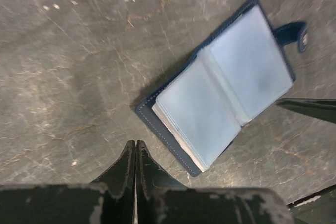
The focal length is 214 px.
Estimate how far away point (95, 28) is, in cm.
17.3
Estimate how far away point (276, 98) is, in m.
0.226
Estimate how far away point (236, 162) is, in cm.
25.2
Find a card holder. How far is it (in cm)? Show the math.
Location: (222, 94)
Edge pixels: (164, 144), (289, 22)
Apparent span = √((289 - 164)² + (144 - 22)²) = 175 px
Physical span ≈ 17.0 cm
Distance from the camera = focal length × physical span / apparent span = 214 × 17.0 / 175 = 20.8 cm
